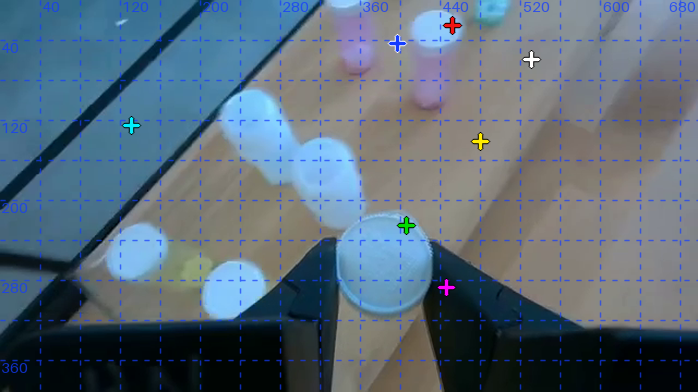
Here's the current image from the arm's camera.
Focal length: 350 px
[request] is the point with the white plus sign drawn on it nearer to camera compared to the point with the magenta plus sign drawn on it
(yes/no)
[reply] No
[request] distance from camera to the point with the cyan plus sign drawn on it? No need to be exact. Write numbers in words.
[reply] One thousand three hundred eighty-four millimetres
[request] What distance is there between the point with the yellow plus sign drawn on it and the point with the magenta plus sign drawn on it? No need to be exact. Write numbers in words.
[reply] One hundred seventy-four millimetres
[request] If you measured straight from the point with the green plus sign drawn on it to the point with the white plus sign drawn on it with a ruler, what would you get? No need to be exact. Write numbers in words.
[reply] Two hundred thirteen millimetres
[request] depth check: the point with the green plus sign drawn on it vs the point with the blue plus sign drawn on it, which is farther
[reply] The point with the blue plus sign drawn on it
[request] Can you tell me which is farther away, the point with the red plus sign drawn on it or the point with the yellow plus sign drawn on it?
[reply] The point with the yellow plus sign drawn on it
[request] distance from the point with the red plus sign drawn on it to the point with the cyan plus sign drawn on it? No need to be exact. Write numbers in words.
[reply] One thousand five hundred twenty-three millimetres
